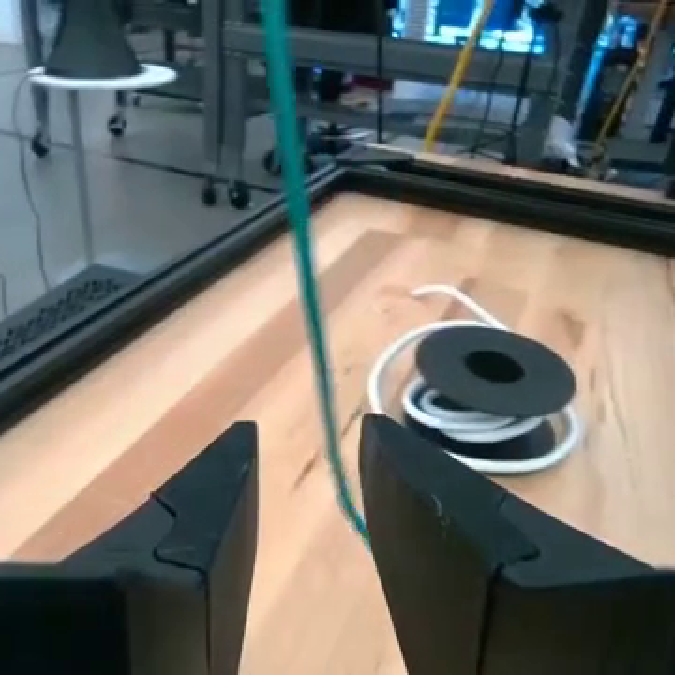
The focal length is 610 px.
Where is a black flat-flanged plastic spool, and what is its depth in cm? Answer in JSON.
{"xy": [486, 366], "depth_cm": 27.6}
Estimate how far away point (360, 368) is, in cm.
31.9
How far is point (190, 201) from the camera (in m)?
2.704
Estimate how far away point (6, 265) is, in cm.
207.5
